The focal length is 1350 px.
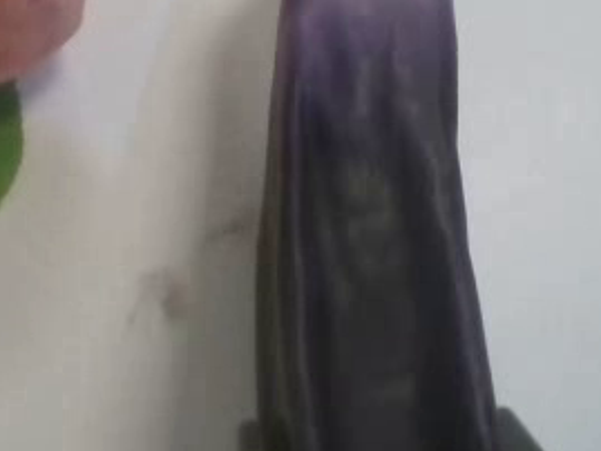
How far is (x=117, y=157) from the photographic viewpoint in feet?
0.864

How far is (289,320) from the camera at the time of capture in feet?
0.573

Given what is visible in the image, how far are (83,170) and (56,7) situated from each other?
3.9 centimetres

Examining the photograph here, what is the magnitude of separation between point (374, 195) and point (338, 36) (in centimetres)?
2.5

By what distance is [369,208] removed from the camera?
18.0cm

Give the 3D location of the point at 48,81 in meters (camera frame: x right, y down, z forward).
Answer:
(-0.050, -0.029, 0.265)

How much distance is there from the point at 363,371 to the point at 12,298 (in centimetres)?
10.3

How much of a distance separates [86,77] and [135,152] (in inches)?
0.73

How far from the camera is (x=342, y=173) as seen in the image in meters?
0.183

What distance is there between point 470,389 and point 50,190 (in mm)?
117

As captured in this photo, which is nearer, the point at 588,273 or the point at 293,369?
the point at 293,369

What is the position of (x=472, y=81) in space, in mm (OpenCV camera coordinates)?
(35, -29, 283)

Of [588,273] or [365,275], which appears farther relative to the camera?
[588,273]

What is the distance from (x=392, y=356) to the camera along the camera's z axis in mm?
170

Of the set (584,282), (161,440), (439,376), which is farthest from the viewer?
(584,282)

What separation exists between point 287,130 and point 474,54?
10.6cm

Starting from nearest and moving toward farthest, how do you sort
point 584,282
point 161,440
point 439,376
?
point 439,376, point 161,440, point 584,282

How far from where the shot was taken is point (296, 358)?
0.171 meters

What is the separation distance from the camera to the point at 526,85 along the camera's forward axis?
0.937 feet

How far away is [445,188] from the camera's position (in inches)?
7.21

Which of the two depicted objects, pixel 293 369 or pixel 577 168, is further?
pixel 577 168

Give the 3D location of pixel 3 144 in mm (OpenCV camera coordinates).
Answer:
(-57, -16, 258)

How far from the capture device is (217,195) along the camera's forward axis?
0.265 m
